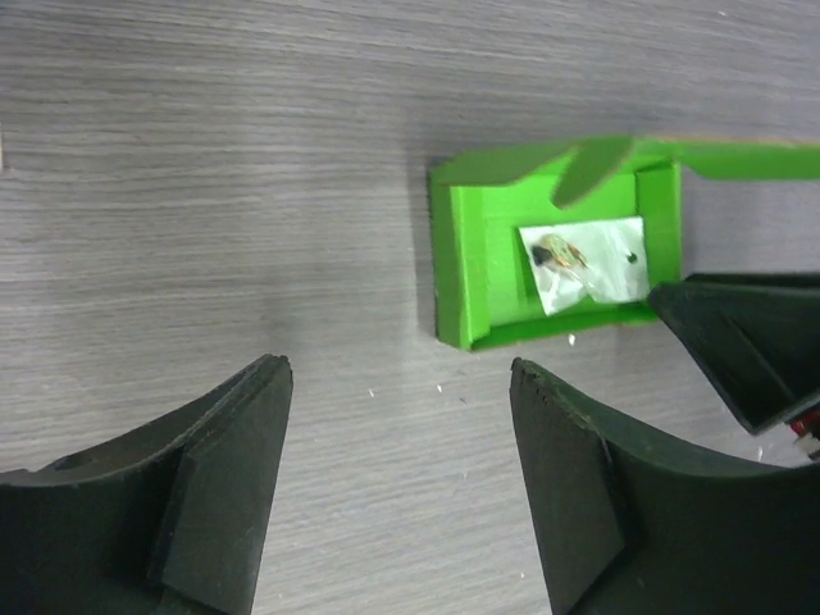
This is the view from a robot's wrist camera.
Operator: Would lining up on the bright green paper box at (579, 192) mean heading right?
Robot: Yes.
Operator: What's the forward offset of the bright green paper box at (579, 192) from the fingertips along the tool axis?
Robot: Still 2.3 cm.
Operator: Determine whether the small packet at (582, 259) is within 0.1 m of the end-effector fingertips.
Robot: No.
